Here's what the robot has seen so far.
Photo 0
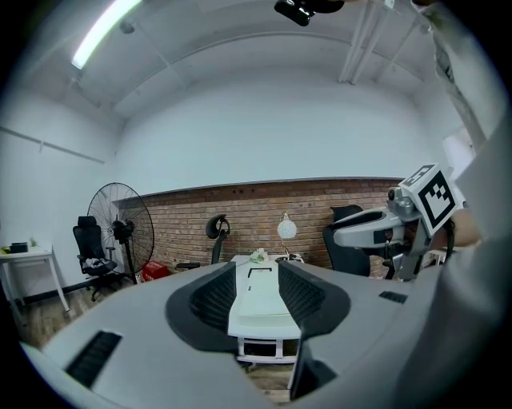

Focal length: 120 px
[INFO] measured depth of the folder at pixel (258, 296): 499 mm
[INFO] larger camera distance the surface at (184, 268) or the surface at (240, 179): the surface at (184, 268)
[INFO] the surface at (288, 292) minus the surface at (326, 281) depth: 27 mm
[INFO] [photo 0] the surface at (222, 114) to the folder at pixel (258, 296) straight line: 1577 mm
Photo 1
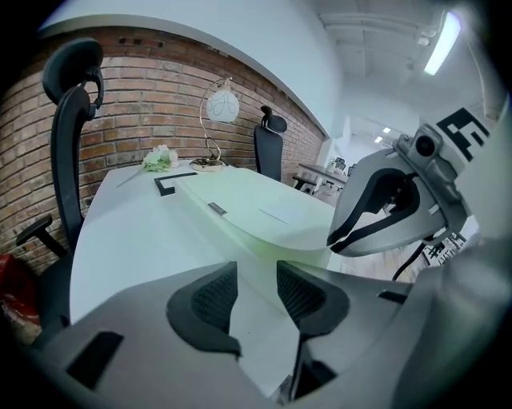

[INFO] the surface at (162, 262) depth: 138 mm
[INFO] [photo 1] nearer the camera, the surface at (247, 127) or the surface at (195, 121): the surface at (195, 121)
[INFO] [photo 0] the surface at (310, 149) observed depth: 961 mm
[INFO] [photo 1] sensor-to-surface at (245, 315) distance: 109 mm
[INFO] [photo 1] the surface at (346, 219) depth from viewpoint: 83 mm
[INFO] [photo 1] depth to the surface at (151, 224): 185 mm
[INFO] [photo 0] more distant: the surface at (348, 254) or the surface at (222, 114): the surface at (222, 114)
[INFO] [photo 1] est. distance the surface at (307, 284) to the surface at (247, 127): 1037 mm
